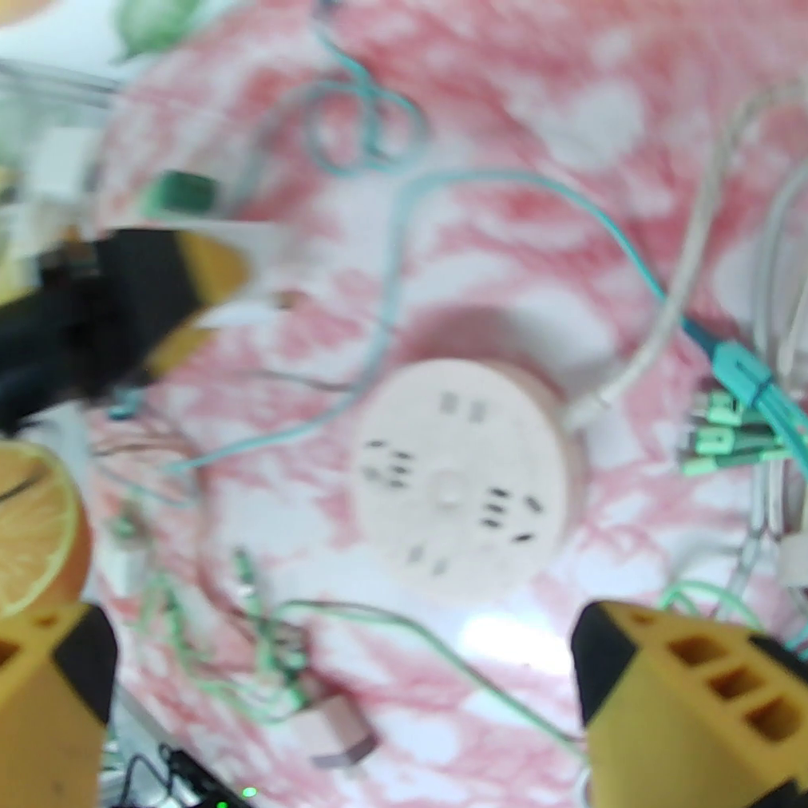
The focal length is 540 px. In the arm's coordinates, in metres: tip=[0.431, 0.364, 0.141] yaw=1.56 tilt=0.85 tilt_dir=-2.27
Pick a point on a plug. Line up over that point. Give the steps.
Plug: pixel (334, 734)
Where the gripper would land: (559, 528)
Gap right in the image ≈ -0.123 m
Gap up in the image ≈ -0.151 m
Image right, in the arm's axes = (cos(yaw), sin(yaw)) = (cos(1.56), sin(1.56)) = (0.011, 1.000)
Image up, in the arm's axes = (-sin(yaw), cos(yaw)) = (-1.000, 0.011)
Move = gap right * image right + gap up * image up = -0.123 * (0.011, 1.000) + (-0.151) * (-1.000, 0.011) = (0.150, -0.125) m
Target = tip + move = (0.431, 0.364) + (0.150, -0.125) = (0.581, 0.239) m
Distance to move = sqrt(0.150^2 + (-0.125)^2) = 0.195 m
Lined up to begin with (within 0.02 m)? 0.195 >= 0.02, so no
